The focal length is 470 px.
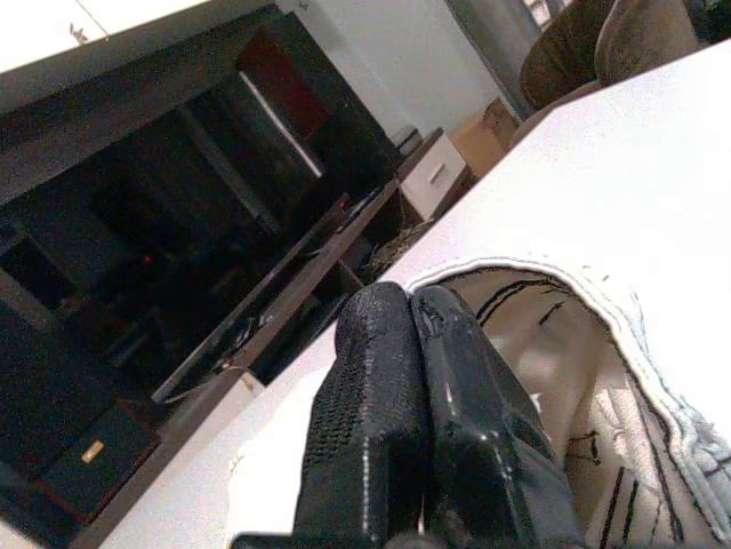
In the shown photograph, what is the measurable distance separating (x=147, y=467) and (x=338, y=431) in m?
1.211

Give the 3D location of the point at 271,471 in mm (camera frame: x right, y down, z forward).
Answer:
(-84, 171, 406)

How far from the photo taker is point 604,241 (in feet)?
1.222

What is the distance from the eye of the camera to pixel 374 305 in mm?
83

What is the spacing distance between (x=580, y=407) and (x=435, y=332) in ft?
0.212

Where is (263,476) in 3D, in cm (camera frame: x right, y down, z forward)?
(-9.1, 17.7, 41.0)

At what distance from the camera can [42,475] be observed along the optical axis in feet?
3.247

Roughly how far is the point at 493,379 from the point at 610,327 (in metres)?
0.043

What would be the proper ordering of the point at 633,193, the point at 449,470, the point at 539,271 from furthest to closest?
the point at 633,193 > the point at 539,271 > the point at 449,470

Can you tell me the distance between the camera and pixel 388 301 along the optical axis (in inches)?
3.34

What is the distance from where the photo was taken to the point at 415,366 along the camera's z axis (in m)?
0.069

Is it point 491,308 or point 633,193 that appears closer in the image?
point 491,308

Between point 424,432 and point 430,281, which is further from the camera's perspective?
point 430,281

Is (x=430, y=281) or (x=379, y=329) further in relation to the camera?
(x=430, y=281)

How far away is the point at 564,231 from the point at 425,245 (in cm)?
27.5

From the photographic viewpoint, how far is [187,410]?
1.194 meters

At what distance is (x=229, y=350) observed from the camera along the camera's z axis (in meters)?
1.354

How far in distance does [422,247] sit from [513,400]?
637mm

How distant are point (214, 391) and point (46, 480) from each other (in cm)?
38.0

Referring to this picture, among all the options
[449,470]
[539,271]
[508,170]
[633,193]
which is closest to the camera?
[449,470]

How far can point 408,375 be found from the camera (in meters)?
0.066

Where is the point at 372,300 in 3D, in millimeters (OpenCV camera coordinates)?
(1, 5, 85)

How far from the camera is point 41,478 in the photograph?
987 millimetres
